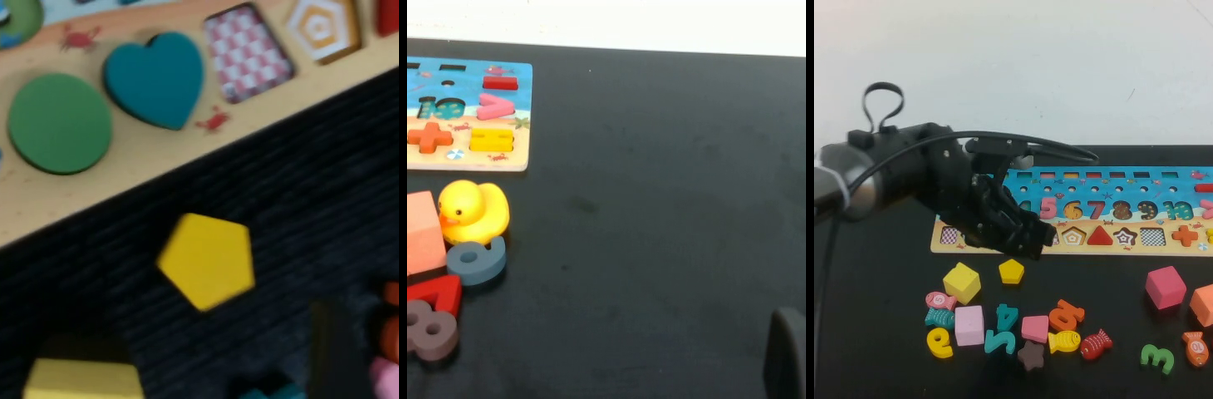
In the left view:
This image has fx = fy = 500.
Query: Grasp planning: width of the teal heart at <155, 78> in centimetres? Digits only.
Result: 3.5
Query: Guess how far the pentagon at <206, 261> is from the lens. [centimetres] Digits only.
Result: 18.5
